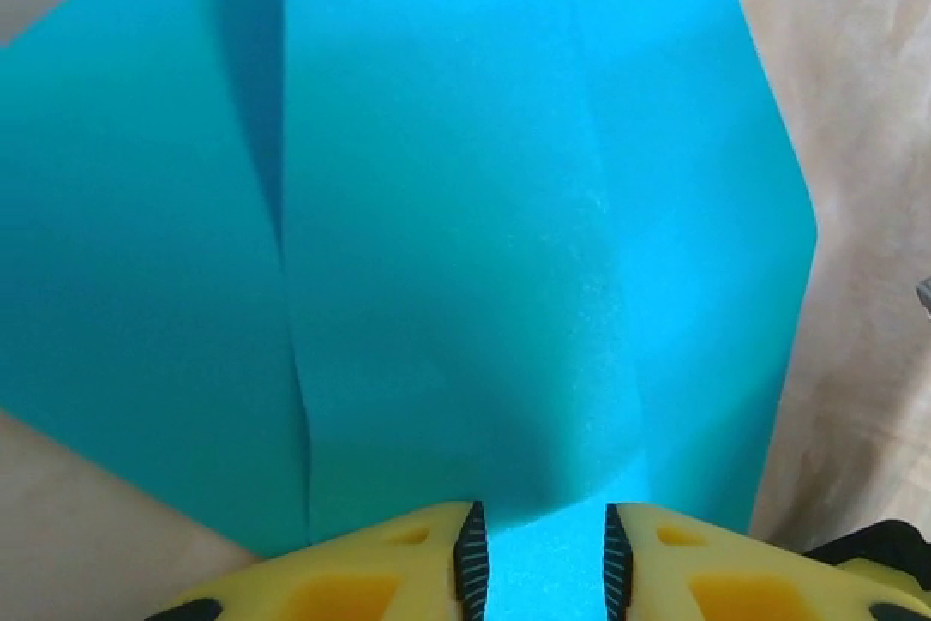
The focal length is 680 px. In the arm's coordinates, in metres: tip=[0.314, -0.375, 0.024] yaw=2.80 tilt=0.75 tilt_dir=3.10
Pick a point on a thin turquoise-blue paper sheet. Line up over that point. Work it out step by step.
Thin turquoise-blue paper sheet: at (465, 213)
Where the gripper would land: (517, 516)
Error right in the image ≈ -0.008 m
Error up in the image ≈ 0.045 m
Image right, in the arm's axes = (cos(yaw), sin(yaw)) = (cos(2.80), sin(2.80)) = (-0.942, 0.335)
Image up, in the arm's axes = (-sin(yaw), cos(yaw)) = (-0.335, -0.942)
Move = error right × image right + error up × image up = -0.008 × (-0.942, 0.335) + 0.045 × (-0.335, -0.942) = (-0.008, -0.045) m
Target = tip + move = (0.314, -0.375) + (-0.008, -0.045) = (0.306, -0.420) m
Length of the move = √((-0.008)² + (-0.045)²) = 0.046 m
Lined up before moving (within 0.02 m)? 0.046 ≥ 0.02, so no
